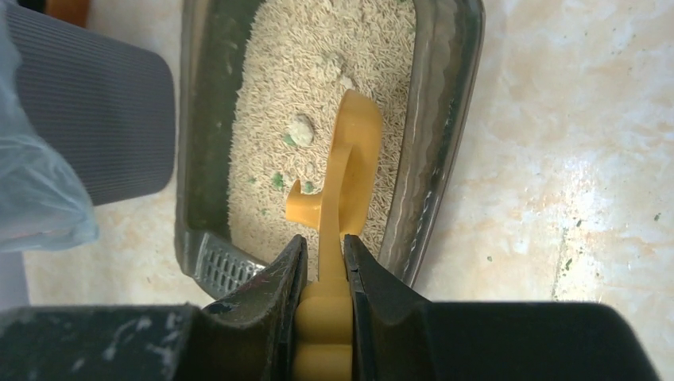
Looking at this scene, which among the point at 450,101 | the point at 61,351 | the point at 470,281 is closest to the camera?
the point at 61,351

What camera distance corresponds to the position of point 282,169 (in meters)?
0.363

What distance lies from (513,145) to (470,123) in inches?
1.59

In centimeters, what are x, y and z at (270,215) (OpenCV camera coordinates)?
(-7.4, 2.5, 38.1)

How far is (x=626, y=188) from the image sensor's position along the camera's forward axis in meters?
0.261

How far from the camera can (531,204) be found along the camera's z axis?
0.291 m

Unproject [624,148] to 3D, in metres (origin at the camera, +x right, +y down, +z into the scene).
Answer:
(0.219, -0.034, 0.259)

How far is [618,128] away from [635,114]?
0.043ft

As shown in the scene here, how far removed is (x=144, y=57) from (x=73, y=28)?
0.077m

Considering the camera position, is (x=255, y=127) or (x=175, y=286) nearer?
(x=255, y=127)

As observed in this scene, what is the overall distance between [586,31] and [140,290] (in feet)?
2.099

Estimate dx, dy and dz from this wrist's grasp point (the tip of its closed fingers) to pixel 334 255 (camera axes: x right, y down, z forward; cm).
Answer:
(0.3, 0.2, -2.3)

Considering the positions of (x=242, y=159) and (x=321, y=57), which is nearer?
(x=321, y=57)

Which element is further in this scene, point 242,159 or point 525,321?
point 242,159

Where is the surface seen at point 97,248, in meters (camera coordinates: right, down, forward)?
(-0.407, 0.095, 0.577)

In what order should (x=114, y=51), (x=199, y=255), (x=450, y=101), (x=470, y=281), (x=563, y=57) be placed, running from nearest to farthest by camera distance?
1. (x=450, y=101)
2. (x=563, y=57)
3. (x=470, y=281)
4. (x=199, y=255)
5. (x=114, y=51)

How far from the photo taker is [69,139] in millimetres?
330

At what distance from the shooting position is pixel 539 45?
0.274 meters

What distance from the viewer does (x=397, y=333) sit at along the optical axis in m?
0.047

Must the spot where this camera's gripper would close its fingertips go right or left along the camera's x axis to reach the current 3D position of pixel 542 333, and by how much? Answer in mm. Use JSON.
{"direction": "right", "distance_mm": 24}

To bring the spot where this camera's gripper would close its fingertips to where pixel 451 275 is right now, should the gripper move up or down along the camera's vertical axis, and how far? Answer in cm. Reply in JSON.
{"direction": "down", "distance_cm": 5.9}

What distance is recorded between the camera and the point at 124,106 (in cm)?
39.0

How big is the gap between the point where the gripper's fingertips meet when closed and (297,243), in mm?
16

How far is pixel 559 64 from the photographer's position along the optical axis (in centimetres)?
27.0

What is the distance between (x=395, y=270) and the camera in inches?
10.56

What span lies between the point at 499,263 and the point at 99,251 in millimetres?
610

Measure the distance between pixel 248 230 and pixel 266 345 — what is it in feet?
1.139
